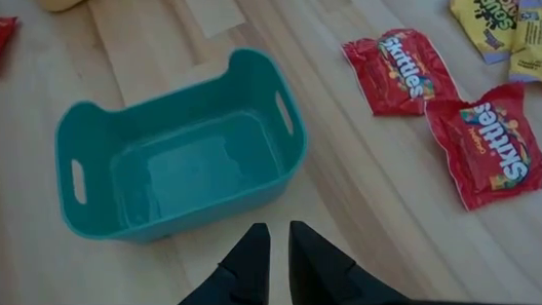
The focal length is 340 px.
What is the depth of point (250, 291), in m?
0.063
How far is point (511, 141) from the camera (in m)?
0.222
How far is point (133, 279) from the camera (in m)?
0.239
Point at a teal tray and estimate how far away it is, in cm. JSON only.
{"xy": [188, 157], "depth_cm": 26.6}
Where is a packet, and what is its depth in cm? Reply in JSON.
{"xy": [479, 129], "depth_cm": 22.8}
